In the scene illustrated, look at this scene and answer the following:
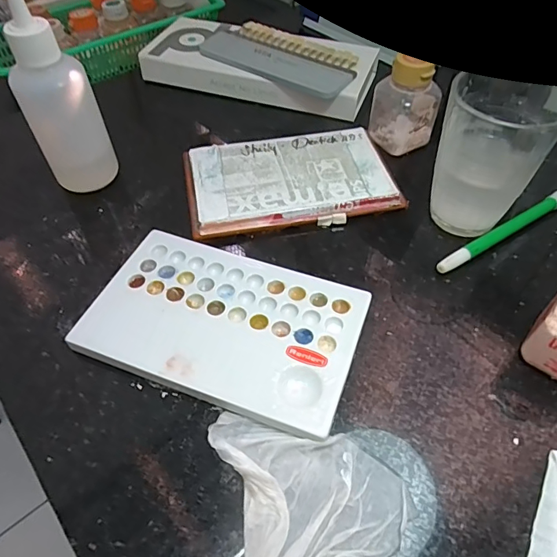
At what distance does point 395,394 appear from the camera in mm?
242

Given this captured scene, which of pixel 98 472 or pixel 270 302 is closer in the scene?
pixel 98 472

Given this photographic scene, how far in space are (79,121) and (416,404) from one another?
0.896 feet

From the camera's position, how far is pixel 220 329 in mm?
258

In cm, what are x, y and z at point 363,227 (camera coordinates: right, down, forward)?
(6.1, -3.6, 31.9)

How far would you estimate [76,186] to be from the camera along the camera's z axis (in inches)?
13.15

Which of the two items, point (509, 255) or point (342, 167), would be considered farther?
point (342, 167)

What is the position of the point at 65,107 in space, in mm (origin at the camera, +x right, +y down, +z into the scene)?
(-137, -109, 288)

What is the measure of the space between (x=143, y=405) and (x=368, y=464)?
0.12 metres

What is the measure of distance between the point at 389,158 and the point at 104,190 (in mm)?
227

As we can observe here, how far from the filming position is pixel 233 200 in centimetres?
31.7

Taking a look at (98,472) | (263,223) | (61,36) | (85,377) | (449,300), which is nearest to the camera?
(98,472)

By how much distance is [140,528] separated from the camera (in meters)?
0.20

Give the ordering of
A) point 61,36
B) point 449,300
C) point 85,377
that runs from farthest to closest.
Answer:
point 61,36 → point 449,300 → point 85,377

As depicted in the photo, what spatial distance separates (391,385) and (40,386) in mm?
192

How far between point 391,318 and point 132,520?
17.3 cm

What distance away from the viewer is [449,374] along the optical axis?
0.25m

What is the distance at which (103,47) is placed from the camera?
0.54 meters

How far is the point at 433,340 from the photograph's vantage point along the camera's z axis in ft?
0.86

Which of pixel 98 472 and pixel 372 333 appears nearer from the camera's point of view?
pixel 98 472

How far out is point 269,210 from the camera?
1.025 feet

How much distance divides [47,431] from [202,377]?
0.273 feet

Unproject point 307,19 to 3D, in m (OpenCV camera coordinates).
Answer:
(0.033, -0.294, 0.510)
